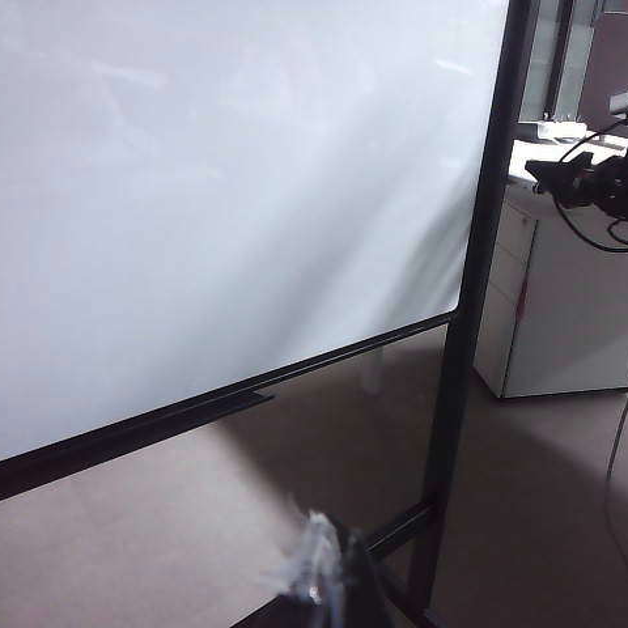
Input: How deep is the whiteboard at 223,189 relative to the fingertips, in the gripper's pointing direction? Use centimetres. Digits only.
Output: 40.1
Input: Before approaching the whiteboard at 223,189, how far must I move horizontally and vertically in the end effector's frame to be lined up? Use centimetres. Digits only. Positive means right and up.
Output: [-13.3, -6.3]
